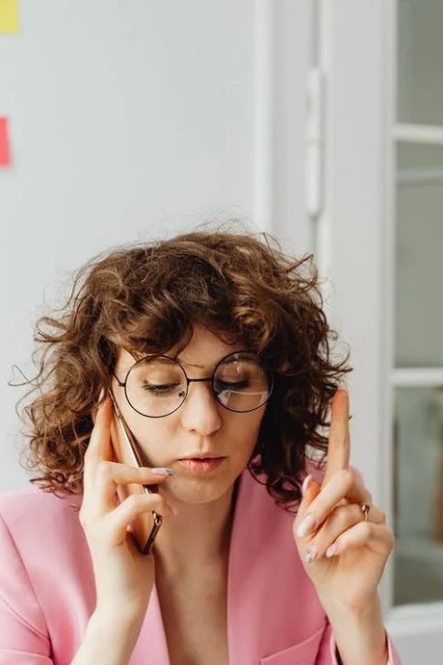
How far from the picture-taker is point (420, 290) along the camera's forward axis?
1678 millimetres

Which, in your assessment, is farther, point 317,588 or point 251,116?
point 251,116

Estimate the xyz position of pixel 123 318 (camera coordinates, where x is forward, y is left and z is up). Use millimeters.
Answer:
(945, 111, 16)

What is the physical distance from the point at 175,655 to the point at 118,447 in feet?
0.94

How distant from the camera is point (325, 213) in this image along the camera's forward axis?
151 cm

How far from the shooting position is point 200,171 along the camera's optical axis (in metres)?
1.42

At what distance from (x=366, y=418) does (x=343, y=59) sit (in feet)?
2.14

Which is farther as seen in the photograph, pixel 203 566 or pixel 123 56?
pixel 123 56

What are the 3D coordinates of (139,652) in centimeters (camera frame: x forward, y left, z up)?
(102, 10, -39)

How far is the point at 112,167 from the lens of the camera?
1369 mm

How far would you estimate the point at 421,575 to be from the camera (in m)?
1.73

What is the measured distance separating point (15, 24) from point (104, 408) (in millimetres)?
678

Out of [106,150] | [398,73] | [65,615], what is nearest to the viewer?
[65,615]

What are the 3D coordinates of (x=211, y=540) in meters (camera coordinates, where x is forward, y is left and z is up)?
(1.11, 0.01, -0.28)

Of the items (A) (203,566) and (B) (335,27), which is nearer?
(A) (203,566)

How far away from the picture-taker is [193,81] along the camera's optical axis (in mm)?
1414

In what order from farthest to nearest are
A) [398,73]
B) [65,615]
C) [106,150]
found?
[398,73] > [106,150] > [65,615]

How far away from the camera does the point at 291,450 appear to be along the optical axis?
1136 mm

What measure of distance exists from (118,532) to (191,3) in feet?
3.02

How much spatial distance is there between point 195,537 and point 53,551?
187 millimetres

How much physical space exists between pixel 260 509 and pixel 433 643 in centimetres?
73

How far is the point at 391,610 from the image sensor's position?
5.41ft

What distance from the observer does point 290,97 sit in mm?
1468
